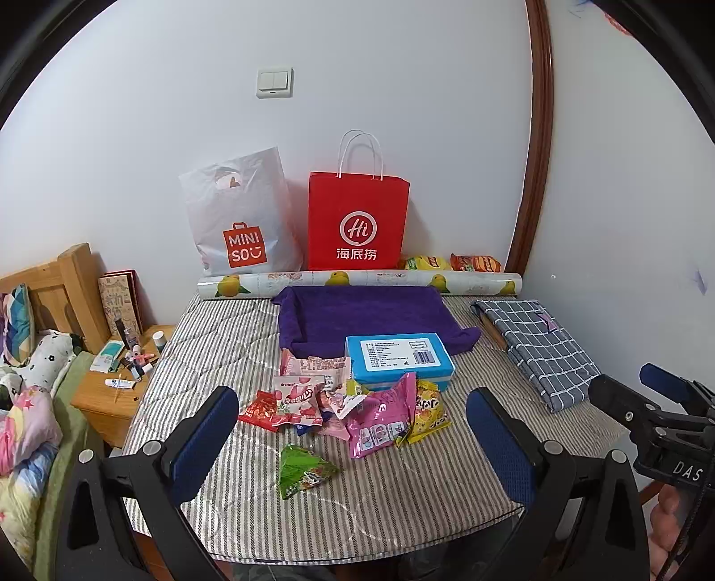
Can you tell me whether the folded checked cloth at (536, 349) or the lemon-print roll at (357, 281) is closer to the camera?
The folded checked cloth
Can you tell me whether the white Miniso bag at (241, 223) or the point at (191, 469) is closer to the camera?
The point at (191, 469)
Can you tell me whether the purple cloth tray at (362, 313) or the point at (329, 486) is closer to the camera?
The point at (329, 486)
